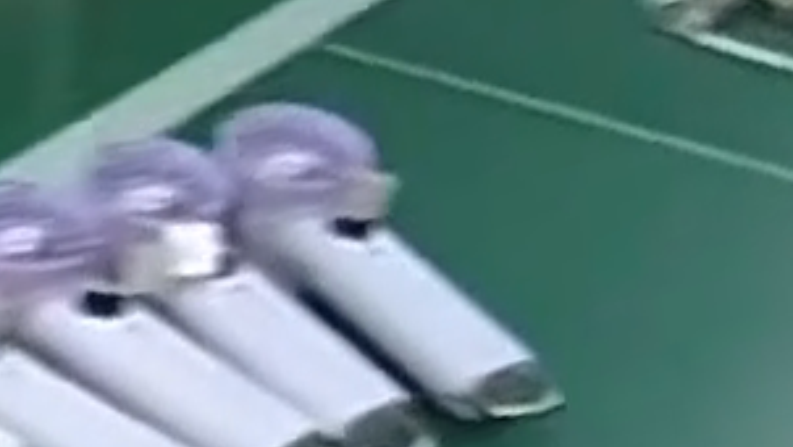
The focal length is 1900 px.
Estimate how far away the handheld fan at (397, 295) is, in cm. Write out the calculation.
Opposite edges: (246, 107), (482, 420)
Real span ≈ 16.3 cm
Span in the image = √((482 − 246)² + (420 − 107)²) = 392 px
Depth = focal length × real span / span in the image = 1900 × 16.3 / 392 = 79.0 cm
